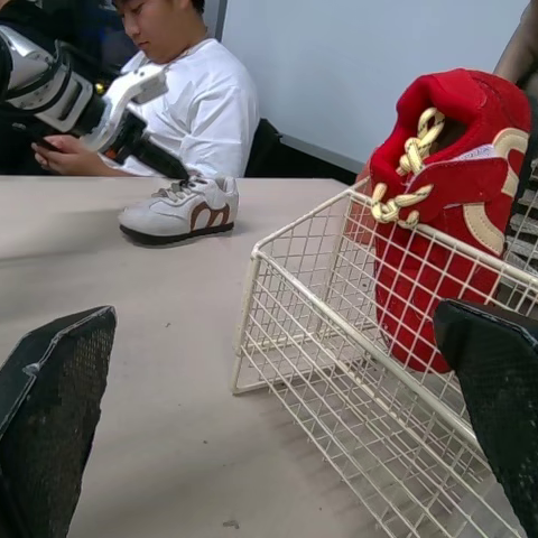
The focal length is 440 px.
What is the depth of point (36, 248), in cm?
41.7
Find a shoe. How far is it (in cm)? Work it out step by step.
Pixel: (194, 207)
Edge pixels: (120, 223), (238, 199)
Size in the image = sqrt((238 - 120)^2 + (223 - 199)^2) = 120 px
True size: about 14.2 cm
Depth = focal length * true size / size in the image = 440 * 14.2 / 120 = 52.1 cm
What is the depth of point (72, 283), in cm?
37.7
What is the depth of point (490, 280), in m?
0.210
